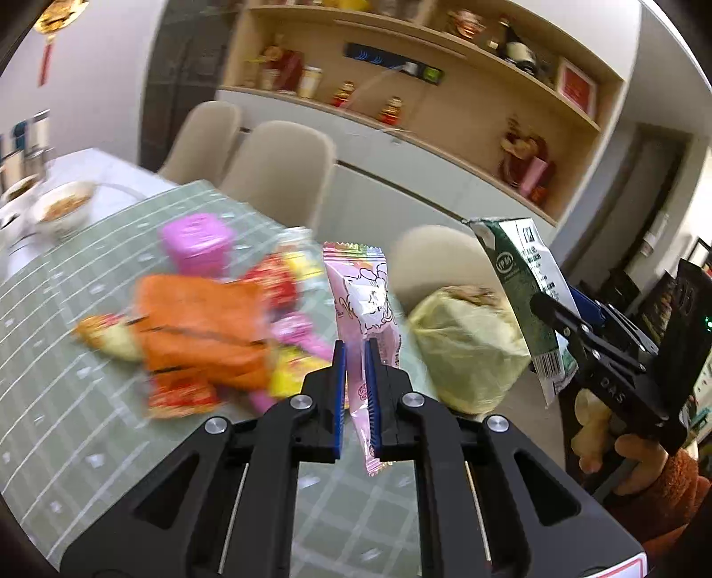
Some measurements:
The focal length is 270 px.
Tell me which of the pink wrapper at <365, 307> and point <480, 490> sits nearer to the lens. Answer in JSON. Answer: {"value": "point <480, 490>"}
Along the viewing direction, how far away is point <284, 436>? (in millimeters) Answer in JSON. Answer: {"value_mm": 60}
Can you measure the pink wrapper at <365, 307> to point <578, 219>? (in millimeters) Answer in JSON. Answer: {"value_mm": 2924}
